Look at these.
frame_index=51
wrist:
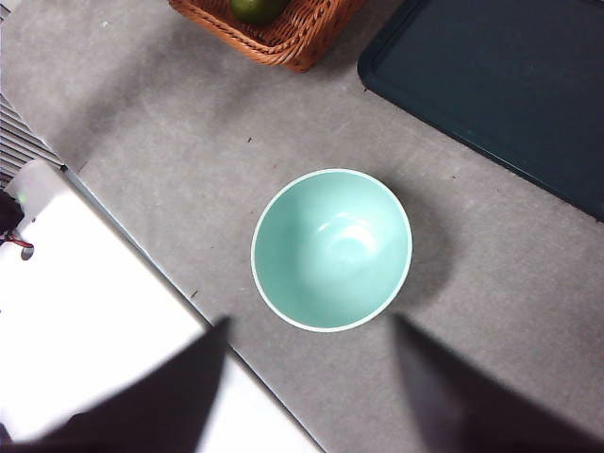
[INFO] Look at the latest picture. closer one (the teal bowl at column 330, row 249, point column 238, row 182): The teal bowl at column 330, row 249.
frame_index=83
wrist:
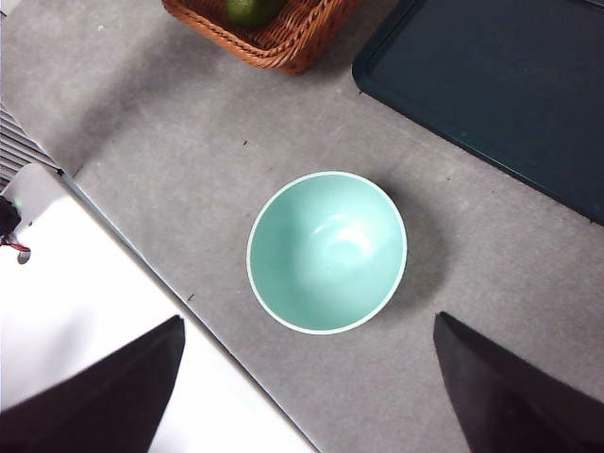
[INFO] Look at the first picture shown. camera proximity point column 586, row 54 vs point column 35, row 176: Point column 586, row 54.
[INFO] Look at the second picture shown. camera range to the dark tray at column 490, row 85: 13.9 inches.
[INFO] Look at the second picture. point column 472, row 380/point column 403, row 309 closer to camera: Point column 472, row 380.
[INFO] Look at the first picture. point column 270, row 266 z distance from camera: 12.9 inches.
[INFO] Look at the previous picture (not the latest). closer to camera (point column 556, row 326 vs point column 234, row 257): Point column 556, row 326.
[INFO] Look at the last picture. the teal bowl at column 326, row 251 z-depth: 14.1 inches.
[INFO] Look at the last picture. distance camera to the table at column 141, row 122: 18.7 inches.
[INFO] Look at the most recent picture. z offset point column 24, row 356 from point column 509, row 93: 3.3 inches.
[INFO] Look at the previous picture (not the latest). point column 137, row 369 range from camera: 15.2 inches.
